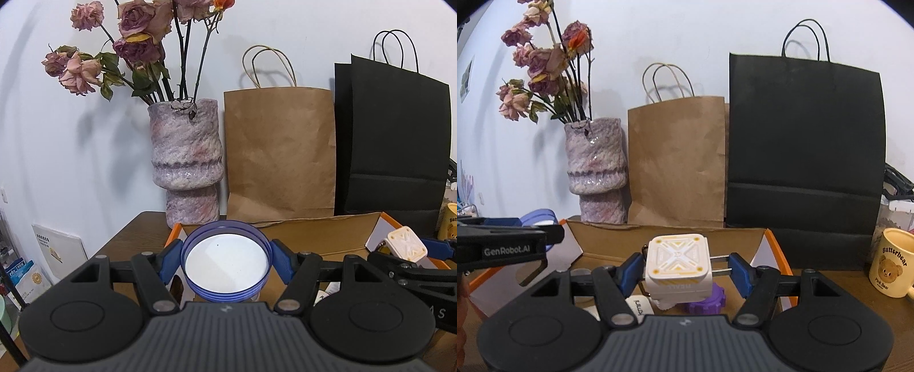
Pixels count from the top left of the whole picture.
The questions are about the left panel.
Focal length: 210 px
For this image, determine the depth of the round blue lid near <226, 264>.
That's 13.9 cm.
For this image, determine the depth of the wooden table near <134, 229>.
That's 41.4 cm.
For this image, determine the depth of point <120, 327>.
That's 4.4 cm.
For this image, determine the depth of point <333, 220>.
That's 28.8 cm.
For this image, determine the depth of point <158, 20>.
That's 20.0 cm.
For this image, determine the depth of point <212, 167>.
That's 36.1 cm.
